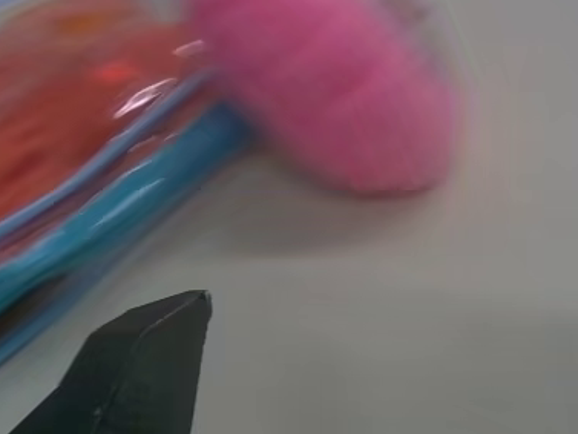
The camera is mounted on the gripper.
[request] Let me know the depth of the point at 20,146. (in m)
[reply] Looks like 0.202 m.
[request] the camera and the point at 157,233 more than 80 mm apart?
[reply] yep
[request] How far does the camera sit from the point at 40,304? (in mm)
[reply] The depth is 180 mm.
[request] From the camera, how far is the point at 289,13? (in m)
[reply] Roughly 0.148 m.
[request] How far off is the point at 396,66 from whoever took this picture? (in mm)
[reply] I'd estimate 153 mm.
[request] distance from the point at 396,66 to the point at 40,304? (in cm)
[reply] It's about 12.0 cm.
